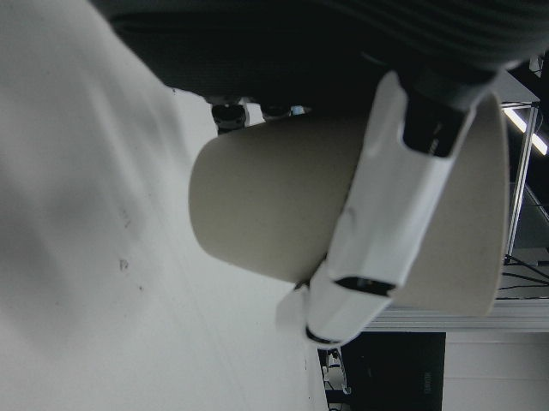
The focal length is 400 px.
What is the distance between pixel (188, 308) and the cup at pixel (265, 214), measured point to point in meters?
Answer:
0.207
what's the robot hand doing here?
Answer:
It seems to be grasping or handling a cup-shaped object above a white surface.
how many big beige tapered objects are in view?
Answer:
There is one.
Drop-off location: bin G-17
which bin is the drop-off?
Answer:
The drop-off is bin G-17.
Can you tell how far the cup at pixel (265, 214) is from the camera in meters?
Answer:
0.117
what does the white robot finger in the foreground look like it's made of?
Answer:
It looks like hard, smooth plastic with dark joints.
